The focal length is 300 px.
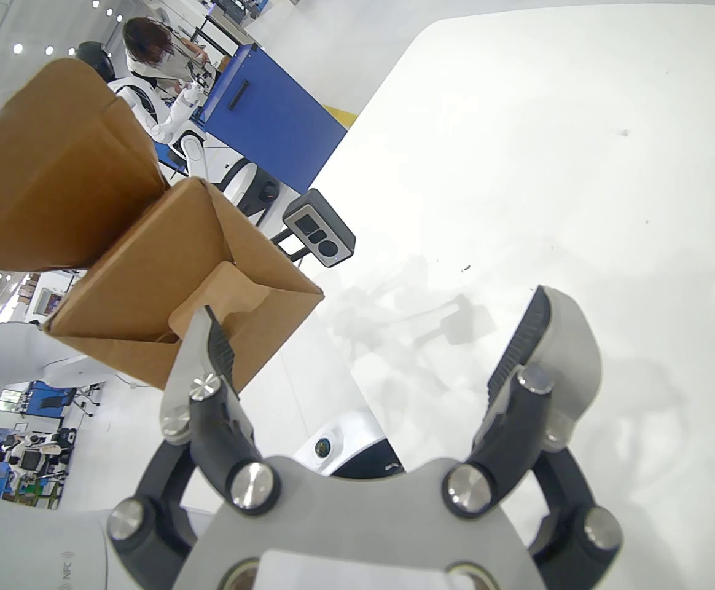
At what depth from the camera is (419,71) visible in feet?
1.831

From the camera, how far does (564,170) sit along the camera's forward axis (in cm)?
31.0

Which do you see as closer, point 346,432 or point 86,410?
point 346,432

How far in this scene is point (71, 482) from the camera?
3.945m

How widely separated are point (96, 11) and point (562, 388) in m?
7.964

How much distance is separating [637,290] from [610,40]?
1.050 feet

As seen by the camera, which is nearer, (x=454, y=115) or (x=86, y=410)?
(x=454, y=115)

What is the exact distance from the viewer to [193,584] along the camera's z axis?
4.7 cm

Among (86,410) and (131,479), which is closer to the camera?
(131,479)

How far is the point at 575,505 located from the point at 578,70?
0.476 meters

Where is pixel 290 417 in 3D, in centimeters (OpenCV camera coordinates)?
(-33.4, 64.1, 155.0)

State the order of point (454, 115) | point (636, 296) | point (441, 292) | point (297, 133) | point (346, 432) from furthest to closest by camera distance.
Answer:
1. point (297, 133)
2. point (346, 432)
3. point (454, 115)
4. point (441, 292)
5. point (636, 296)

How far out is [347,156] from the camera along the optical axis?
622 mm

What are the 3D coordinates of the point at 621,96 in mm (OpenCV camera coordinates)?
(286, -214, 291)

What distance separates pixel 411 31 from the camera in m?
2.051

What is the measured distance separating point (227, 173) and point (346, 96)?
124.5cm

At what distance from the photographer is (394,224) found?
454mm

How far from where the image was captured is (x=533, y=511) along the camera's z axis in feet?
0.772

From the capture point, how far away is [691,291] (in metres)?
0.212

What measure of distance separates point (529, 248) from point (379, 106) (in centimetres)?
48.3

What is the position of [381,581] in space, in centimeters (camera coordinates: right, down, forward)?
(0.4, 4.4, 4.4)

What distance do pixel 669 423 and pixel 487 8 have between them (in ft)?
7.448

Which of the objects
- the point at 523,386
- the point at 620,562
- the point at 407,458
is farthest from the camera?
the point at 407,458
